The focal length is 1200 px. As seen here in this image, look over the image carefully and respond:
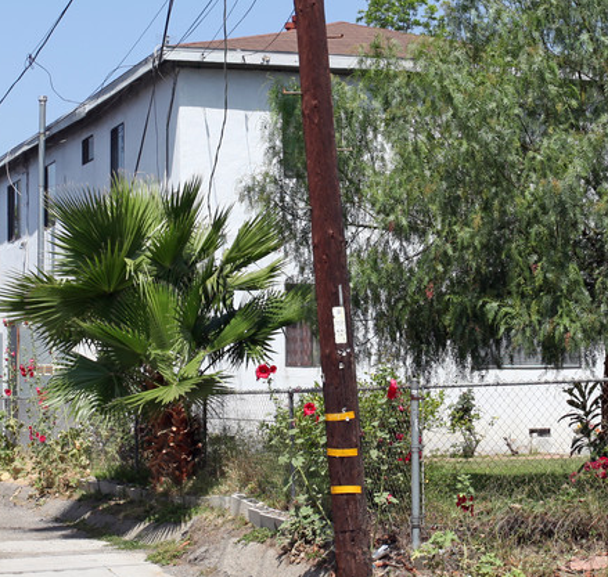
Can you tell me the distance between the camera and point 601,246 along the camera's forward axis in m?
12.8

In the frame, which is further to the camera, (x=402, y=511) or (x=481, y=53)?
(x=481, y=53)

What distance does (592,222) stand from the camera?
487 inches

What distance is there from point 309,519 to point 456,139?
4.64 metres

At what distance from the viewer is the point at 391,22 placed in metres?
38.4

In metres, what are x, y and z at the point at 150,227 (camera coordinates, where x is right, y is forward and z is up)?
(-1.83, 14.32, 0.73)

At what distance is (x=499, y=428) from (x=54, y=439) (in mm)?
7978

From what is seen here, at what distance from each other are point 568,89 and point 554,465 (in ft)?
15.0

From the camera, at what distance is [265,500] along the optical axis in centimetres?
1267

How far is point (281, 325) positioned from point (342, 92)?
3396 mm

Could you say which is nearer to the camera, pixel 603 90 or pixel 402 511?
pixel 402 511

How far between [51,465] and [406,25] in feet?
79.9

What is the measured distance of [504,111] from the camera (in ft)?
41.5

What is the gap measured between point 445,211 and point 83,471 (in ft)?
25.2

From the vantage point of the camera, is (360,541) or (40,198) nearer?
(360,541)

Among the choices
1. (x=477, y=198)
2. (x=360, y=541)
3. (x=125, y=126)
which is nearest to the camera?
(x=360, y=541)

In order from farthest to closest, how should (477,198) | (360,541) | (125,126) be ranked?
1. (125,126)
2. (477,198)
3. (360,541)

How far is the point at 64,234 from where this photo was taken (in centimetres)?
1443

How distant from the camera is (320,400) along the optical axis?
37.9 ft

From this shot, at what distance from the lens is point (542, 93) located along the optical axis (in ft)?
42.3

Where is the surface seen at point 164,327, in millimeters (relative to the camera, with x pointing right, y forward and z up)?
(-1551, 13412, -427)

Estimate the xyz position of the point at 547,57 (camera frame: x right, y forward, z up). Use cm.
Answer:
(268, 1297, 254)

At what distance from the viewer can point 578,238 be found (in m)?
12.5
